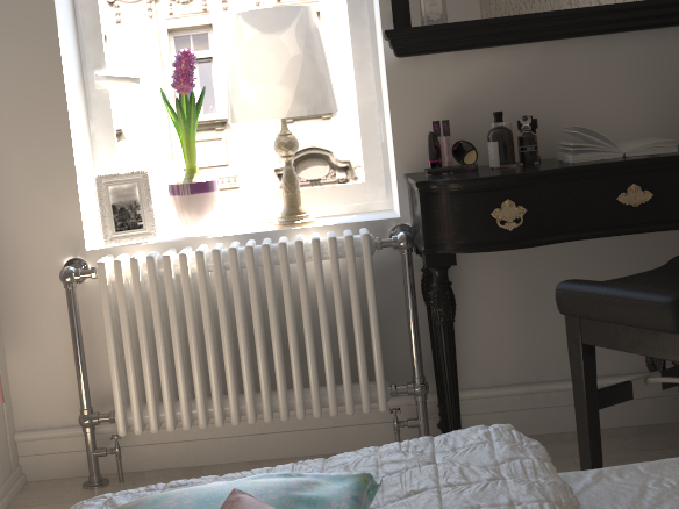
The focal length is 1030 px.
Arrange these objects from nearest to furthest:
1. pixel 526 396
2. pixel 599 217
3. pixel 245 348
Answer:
pixel 599 217 < pixel 245 348 < pixel 526 396

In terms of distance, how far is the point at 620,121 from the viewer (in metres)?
3.04

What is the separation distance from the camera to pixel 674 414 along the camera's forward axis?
10.3 feet

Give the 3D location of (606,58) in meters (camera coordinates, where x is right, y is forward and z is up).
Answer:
(0.77, 3.02, 0.57)

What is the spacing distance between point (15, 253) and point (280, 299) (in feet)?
2.68

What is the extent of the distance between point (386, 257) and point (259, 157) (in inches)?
21.5

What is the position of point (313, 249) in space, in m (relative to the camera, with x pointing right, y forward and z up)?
(-0.08, 2.91, 0.02)

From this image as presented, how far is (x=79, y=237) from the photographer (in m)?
3.05

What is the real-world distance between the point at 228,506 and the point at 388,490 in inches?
15.2

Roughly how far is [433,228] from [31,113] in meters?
1.25

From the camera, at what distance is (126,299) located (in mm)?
2920

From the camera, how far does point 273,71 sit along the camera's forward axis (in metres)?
2.93

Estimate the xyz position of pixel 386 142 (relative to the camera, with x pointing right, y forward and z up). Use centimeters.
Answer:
(15, 330, 36)

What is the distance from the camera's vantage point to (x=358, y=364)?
2.96 m

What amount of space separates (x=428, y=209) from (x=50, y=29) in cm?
124

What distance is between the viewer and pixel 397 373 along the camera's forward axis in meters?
3.13

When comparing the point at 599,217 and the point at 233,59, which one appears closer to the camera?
the point at 599,217

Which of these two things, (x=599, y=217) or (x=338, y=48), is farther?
(x=338, y=48)

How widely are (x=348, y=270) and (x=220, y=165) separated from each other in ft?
2.09

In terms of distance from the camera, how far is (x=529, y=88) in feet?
9.92

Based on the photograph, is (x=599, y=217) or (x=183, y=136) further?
(x=183, y=136)

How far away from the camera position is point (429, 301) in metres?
3.03

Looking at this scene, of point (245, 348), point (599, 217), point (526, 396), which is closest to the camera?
point (599, 217)
